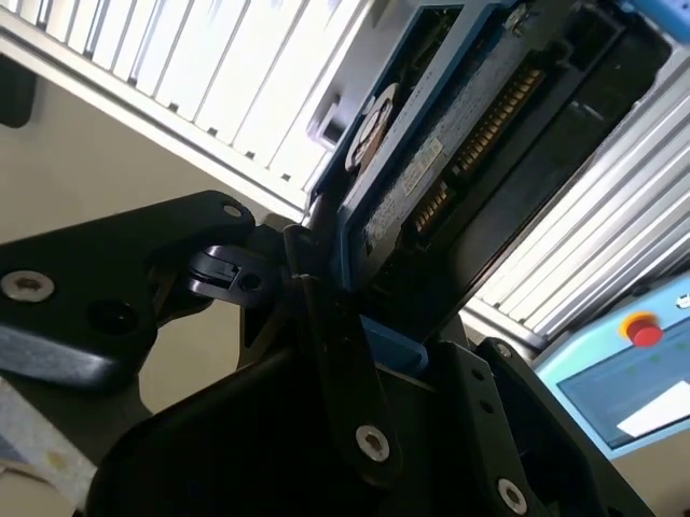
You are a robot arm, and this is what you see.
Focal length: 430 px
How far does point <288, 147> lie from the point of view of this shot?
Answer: 42.0 centimeters
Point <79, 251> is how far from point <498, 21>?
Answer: 11.1 centimeters
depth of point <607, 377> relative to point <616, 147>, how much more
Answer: 10.1 centimeters
